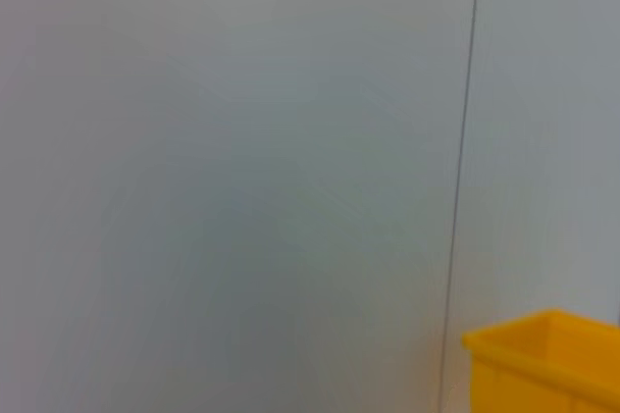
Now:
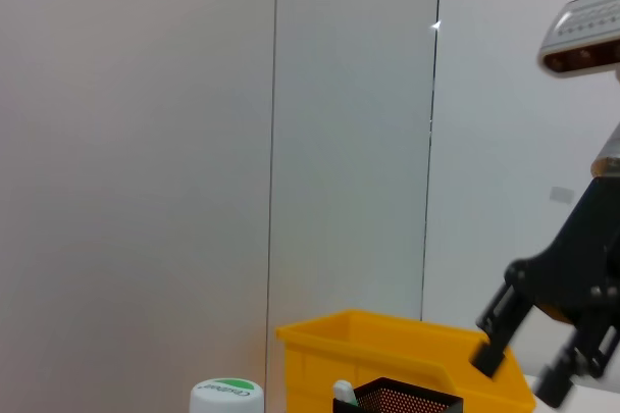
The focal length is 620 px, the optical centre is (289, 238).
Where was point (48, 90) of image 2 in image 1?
[210, 50]
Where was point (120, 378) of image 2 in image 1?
[282, 390]
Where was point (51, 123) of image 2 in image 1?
[213, 93]
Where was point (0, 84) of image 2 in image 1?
[154, 45]
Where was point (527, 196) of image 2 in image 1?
out of view
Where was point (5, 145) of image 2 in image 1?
[160, 121]
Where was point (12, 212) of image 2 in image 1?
[167, 203]
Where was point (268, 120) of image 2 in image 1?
[464, 76]
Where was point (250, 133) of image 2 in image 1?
[441, 93]
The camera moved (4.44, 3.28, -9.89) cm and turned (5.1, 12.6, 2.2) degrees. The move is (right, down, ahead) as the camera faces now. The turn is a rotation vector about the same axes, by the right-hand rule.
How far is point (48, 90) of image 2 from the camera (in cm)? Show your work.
Match in image 1: (210, 50)
Lens distortion: small
Corrected for the turn = (210, 50) rotated by (-5.1, -12.6, -2.2) degrees = (62, 106)
Parallax in y = 106 - 90 = 16 px
Pixels from centre = 106 - 238 = -132 px
Depth = (focal length × move down - pixels from centre × move ahead) / parallax = (620 × 3.28 - (-132) × (-9.89)) / 16 = (2033.6 - 1305.48) / 16 = 728.12 / 16 = 45.5 cm
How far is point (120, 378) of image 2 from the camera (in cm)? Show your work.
Match in image 1: (282, 390)
Lens distortion: small
Corrected for the turn = (282, 390) rotated by (-5.1, -12.6, -2.2) degrees = (148, 458)
Parallax in y = 458 - 378 = 80 px
Pixels from centre = 458 - 238 = 220 px
Depth = (focal length × move down - pixels from centre × move ahead) / parallax = (620 × 3.28 - 220 × (-9.89)) / 80 = (2033.6 - (-2175.8)) / 80 = 4209.4 / 80 = 52.6 cm
